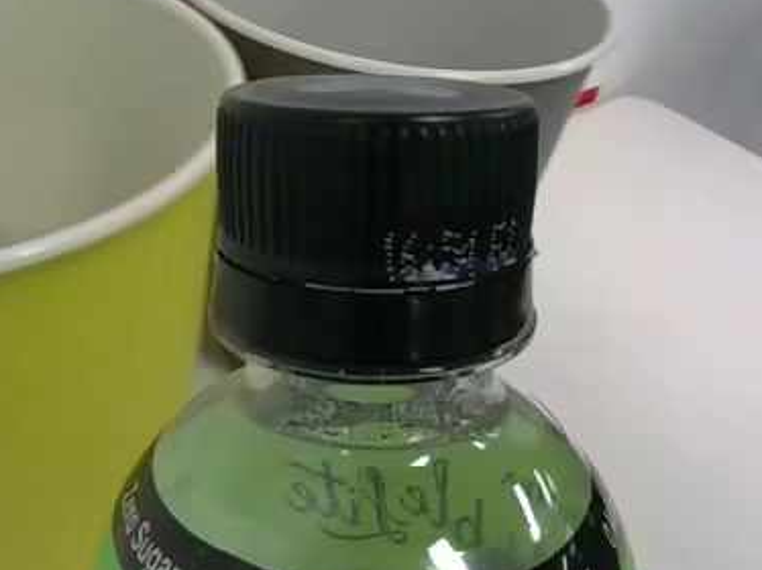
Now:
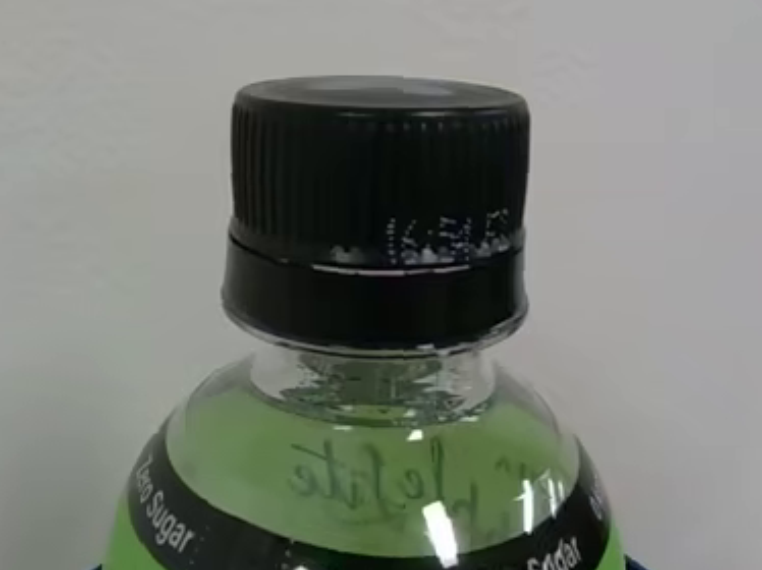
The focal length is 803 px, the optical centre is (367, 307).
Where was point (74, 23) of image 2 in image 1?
out of view
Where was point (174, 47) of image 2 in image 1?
out of view
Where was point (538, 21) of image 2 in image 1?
out of view
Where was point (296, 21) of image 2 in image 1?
out of view
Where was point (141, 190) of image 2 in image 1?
out of view
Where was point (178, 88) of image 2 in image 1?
out of view
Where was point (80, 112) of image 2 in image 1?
out of view
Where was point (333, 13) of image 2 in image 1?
out of view
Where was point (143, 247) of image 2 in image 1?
out of view
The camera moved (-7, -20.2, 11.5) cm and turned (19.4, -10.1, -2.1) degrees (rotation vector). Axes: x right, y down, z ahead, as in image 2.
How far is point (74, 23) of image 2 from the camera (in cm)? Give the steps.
In image 1: out of view, so can't triangulate
Estimated depth ~ 18.0 cm
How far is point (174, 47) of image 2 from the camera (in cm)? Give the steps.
In image 1: out of view, so can't triangulate
Estimated depth ~ 18.9 cm
